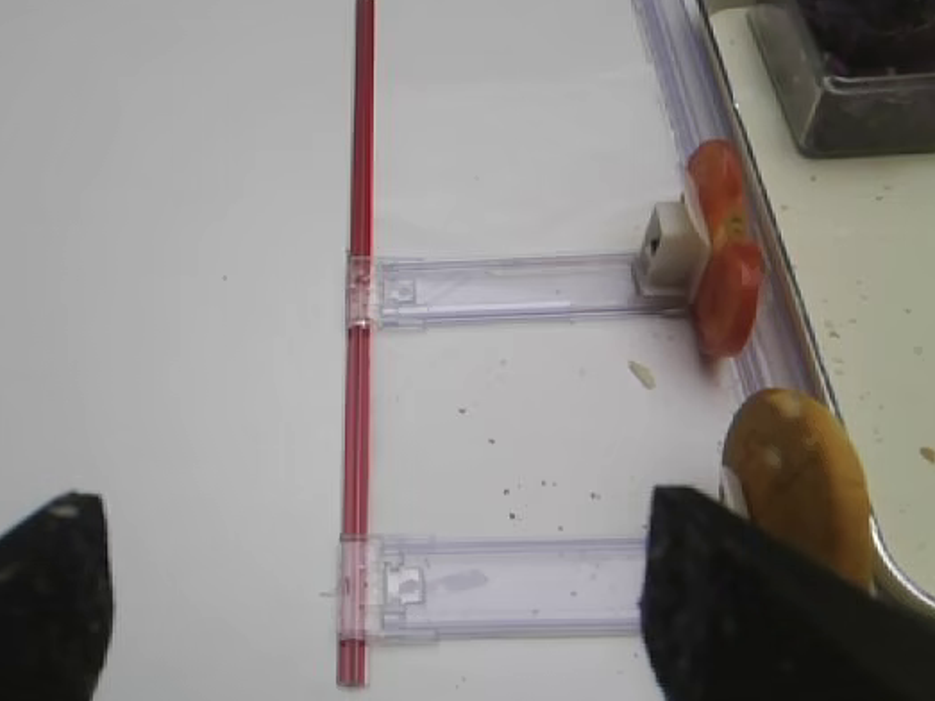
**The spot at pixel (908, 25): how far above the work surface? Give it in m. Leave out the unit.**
0.037

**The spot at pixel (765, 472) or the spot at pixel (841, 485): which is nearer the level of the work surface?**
spot at pixel (765, 472)

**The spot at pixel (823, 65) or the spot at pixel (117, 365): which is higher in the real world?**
spot at pixel (823, 65)

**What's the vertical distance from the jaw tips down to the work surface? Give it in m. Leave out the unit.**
0.212

